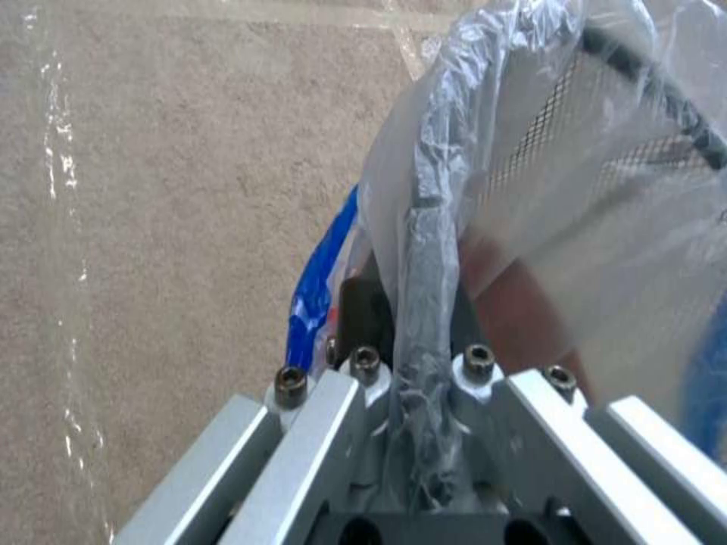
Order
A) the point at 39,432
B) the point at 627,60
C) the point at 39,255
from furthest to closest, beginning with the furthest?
the point at 39,255, the point at 39,432, the point at 627,60

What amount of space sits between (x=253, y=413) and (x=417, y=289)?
46 millimetres

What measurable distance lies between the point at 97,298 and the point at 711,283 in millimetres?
508

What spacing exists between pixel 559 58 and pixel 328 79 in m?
0.566

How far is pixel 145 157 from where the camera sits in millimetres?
475

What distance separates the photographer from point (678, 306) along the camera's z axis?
0.579ft

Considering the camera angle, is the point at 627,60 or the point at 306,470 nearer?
the point at 306,470

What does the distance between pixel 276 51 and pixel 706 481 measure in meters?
0.673

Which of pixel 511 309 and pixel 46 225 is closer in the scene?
pixel 511 309

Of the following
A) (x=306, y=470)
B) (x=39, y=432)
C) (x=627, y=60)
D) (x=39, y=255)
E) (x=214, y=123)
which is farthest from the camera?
(x=214, y=123)

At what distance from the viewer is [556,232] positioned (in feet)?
0.600

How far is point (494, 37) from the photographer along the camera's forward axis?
114 mm

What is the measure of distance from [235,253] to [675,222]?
43.4cm

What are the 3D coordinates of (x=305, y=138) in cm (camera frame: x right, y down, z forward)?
(-9.3, -15.7, 58.0)

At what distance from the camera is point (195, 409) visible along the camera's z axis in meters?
0.398

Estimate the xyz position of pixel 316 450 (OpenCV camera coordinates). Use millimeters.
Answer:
(-9, 25, 69)

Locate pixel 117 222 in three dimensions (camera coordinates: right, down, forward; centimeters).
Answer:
(-29.5, -4.3, 43.4)

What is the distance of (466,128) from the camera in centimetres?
10.8

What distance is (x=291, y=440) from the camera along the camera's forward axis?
0.233 feet

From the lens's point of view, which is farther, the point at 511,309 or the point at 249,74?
the point at 249,74

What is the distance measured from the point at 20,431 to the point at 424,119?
1.442 ft

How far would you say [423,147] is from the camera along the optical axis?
0.335ft

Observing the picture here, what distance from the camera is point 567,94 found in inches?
5.68
